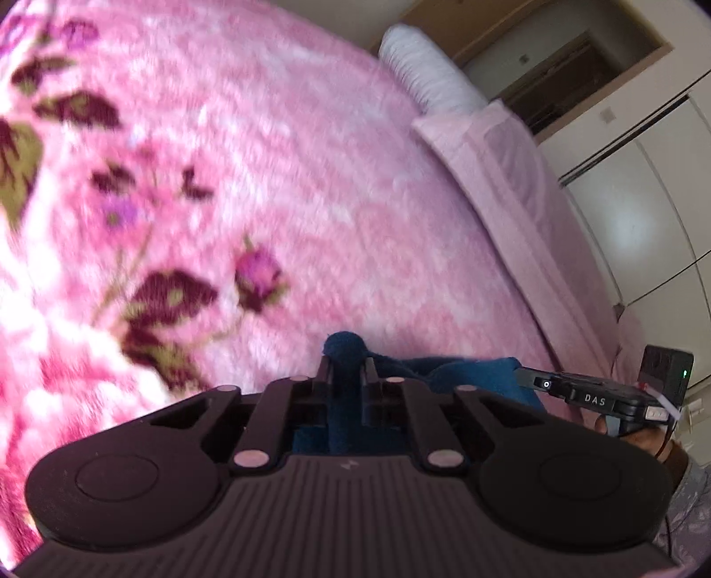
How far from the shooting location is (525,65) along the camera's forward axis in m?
1.810

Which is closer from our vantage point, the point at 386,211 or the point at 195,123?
the point at 195,123

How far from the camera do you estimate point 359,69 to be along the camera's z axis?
66.2cm

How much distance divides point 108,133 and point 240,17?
1.436 feet

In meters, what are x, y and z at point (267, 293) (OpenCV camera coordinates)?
(-0.051, -0.001, 0.200)

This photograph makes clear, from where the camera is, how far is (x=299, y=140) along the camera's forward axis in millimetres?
324

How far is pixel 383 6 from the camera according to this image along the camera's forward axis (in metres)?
1.076

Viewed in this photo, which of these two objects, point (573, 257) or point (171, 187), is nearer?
point (171, 187)

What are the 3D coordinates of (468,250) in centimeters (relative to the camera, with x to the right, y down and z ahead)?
(19.5, -7.4, 53.4)

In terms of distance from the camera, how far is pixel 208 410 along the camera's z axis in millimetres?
80

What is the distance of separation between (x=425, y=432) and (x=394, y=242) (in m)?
0.303

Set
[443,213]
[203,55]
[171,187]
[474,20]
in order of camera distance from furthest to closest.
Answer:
1. [474,20]
2. [443,213]
3. [203,55]
4. [171,187]

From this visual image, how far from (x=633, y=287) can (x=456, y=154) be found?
1.702 m

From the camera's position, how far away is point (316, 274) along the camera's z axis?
242 mm

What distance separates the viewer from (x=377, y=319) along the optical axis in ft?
0.887

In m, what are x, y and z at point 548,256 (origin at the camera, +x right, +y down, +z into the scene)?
(0.372, -0.071, 0.552)

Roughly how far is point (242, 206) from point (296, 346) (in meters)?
0.102

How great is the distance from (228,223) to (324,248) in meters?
0.085

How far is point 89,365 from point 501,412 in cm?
14.9

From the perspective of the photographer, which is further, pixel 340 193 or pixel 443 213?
pixel 443 213

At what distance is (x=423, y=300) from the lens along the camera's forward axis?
34.4 centimetres

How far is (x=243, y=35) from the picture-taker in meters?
0.364

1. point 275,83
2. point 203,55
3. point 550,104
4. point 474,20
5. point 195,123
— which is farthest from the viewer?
point 550,104
